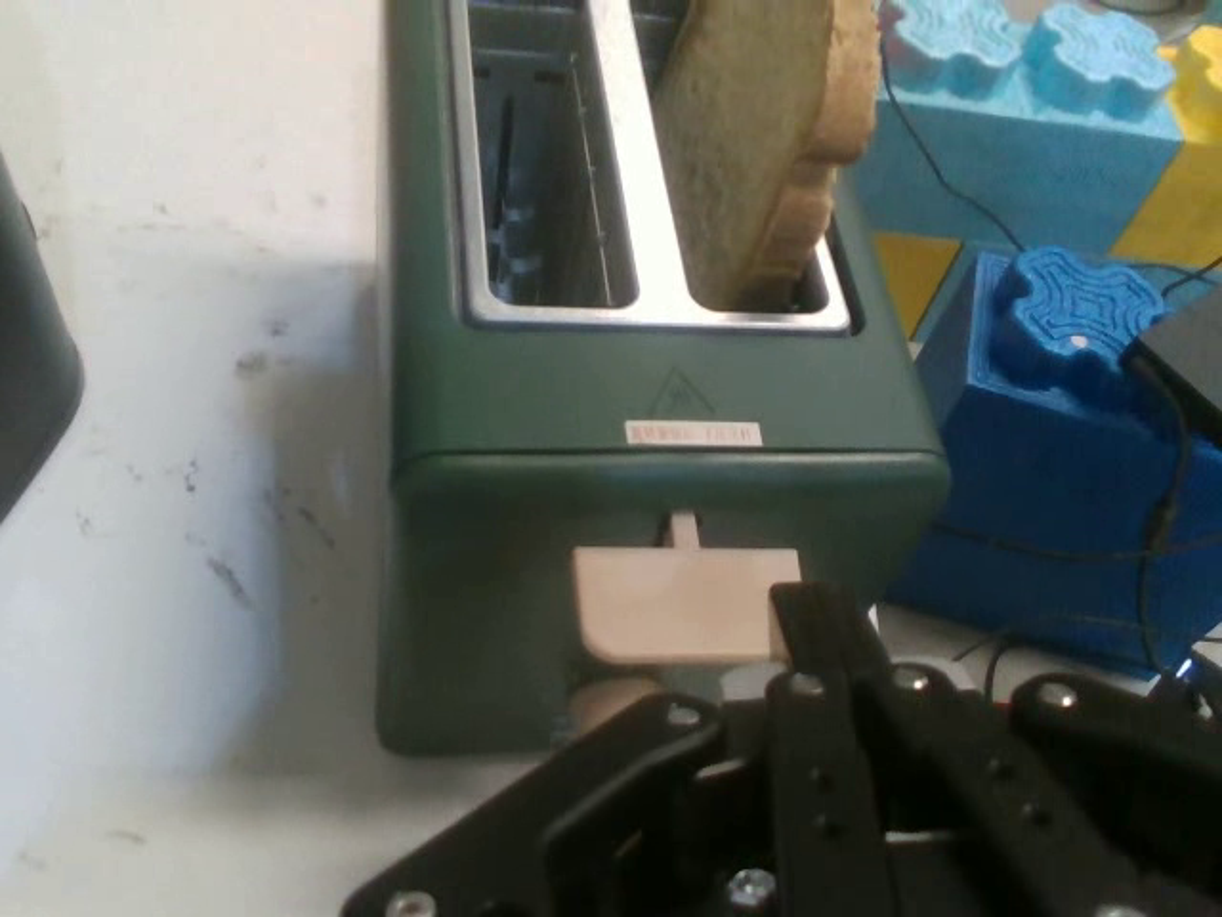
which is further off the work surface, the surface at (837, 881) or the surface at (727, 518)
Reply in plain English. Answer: It's the surface at (837, 881).
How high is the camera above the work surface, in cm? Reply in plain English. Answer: It's 34.9 cm up.
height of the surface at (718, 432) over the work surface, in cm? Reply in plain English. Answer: Its height is 15.6 cm.
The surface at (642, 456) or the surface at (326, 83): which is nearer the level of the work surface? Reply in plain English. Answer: The surface at (326, 83) is lower.
